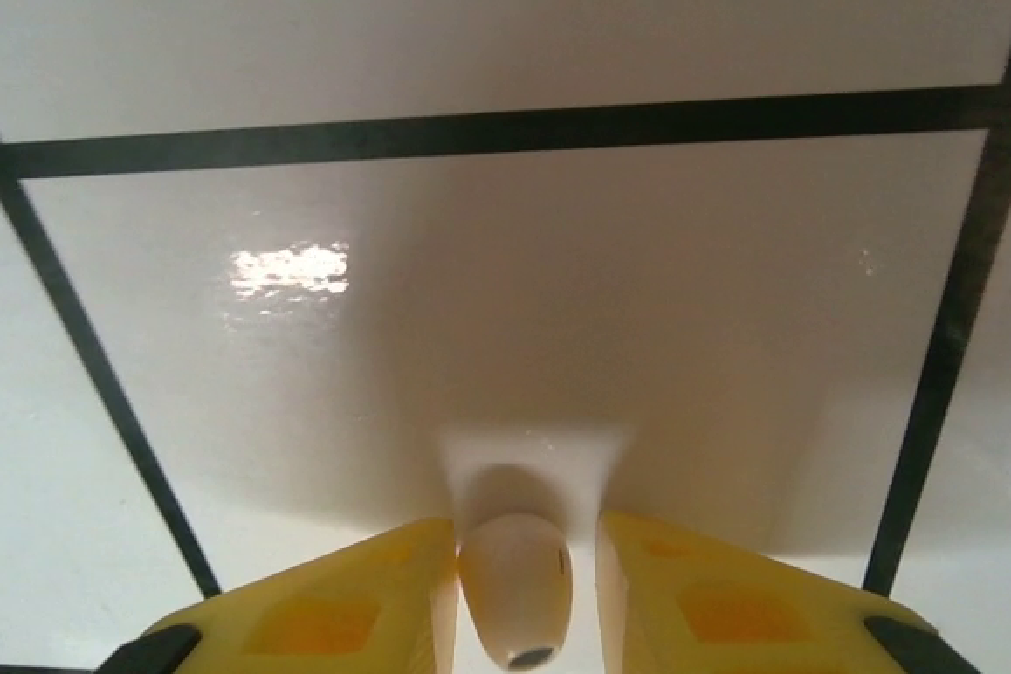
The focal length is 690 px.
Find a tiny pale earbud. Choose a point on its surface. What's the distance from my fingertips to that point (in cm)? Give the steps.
Where the fingertips would meet: pixel (524, 551), depth: about 9.3 cm
Tiny pale earbud: pixel (515, 564), depth: about 8.5 cm
Forward = object depth - fingertip depth = 8.5 - 9.3 = -0.8 cm
Right of the fingertips: about -0.1 cm
Down from the fingertips: about -0.1 cm
Distance = sqrt(forward^2 + right^2 + down^2) = sqrt((-0.8)^2 + (-0.1)^2 + (-0.1)^2) = 0.8 cm
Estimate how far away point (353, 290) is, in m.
0.077
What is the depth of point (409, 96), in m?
0.064
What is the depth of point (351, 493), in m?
0.095
